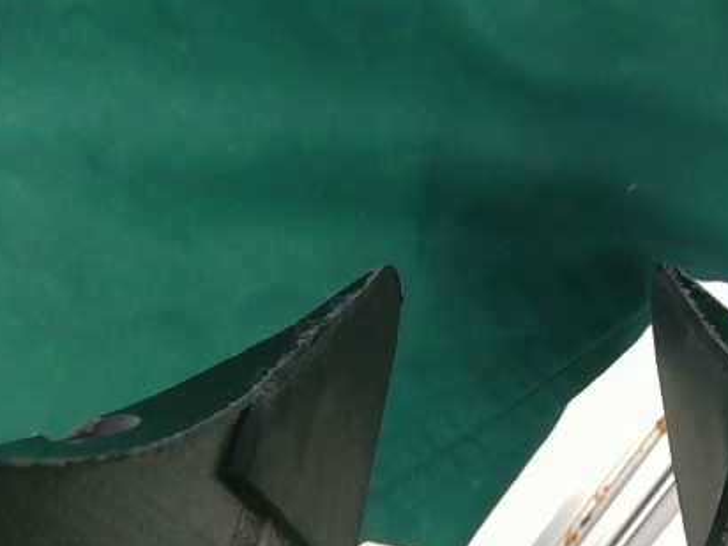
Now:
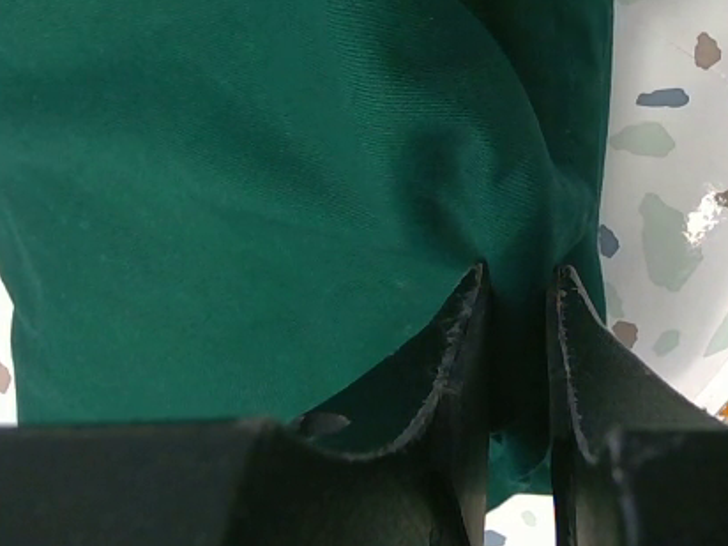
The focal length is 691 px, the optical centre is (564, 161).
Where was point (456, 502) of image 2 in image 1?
on the gripper
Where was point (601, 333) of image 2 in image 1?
on the gripper
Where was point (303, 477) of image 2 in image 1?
on the gripper
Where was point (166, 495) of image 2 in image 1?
on the gripper
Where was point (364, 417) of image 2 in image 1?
on the gripper
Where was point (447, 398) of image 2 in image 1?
on the gripper
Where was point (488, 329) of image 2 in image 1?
on the gripper
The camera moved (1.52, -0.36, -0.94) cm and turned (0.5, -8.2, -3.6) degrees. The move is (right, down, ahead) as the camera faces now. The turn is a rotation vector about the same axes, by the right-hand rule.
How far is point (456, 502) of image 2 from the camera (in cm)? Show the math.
Match in image 1: it moves with the camera, so can't triangulate
Depth ≈ 7.7 cm
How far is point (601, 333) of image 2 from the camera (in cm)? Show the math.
Match in image 1: it moves with the camera, so can't triangulate
Depth ≈ 10.4 cm
